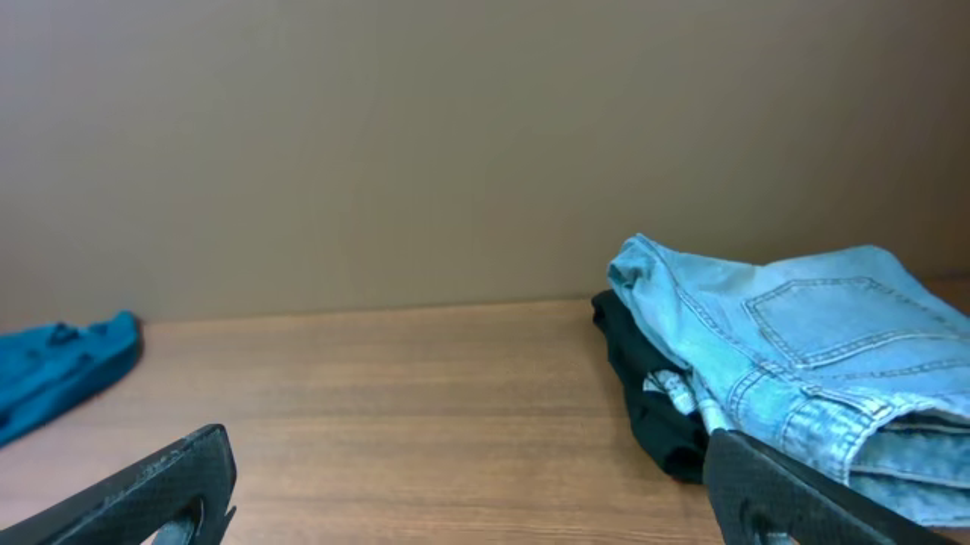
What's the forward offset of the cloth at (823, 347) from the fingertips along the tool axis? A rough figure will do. Still 25 cm.
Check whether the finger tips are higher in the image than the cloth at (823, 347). No.
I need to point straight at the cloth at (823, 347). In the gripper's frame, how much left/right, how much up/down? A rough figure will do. In the gripper's frame, pointing the fingers straight at the cloth at (823, 347) calls for a shift of 27 cm to the right and 14 cm down.
